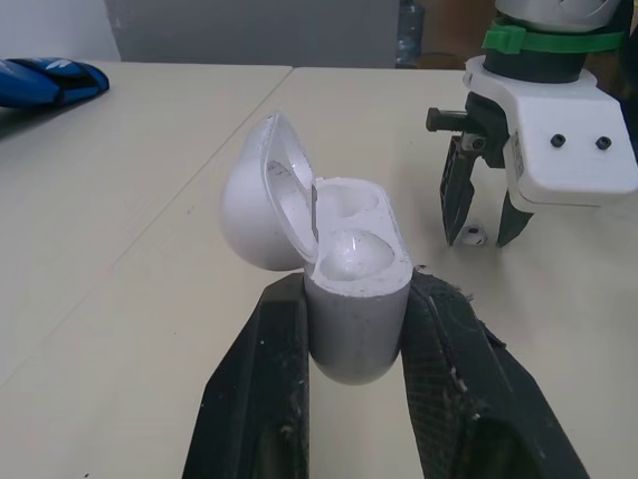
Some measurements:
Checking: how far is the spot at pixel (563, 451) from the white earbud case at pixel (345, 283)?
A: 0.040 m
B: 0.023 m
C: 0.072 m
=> A
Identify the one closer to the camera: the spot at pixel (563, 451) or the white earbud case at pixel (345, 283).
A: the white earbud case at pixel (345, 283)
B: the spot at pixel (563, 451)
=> B
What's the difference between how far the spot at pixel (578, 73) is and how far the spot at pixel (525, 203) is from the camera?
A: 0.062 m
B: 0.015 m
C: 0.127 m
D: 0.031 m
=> D
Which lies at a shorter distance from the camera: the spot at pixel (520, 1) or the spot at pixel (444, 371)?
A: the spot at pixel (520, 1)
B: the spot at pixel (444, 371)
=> B
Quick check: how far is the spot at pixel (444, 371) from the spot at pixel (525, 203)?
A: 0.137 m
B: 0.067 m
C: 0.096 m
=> A
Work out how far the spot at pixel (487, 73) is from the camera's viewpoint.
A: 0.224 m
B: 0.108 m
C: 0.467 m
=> A
